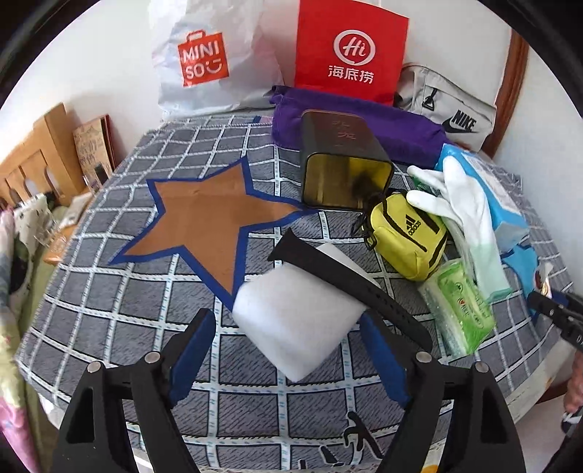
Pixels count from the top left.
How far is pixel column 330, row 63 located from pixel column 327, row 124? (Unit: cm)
27.7 cm
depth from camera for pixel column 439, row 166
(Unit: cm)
26.3 cm
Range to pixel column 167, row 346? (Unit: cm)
7.3 cm
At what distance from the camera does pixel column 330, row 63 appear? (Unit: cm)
31.8 cm
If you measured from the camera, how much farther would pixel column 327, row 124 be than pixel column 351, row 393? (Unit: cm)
8.1 cm
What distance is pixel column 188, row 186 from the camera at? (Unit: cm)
21.8 cm
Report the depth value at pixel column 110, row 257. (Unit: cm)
15.7 cm
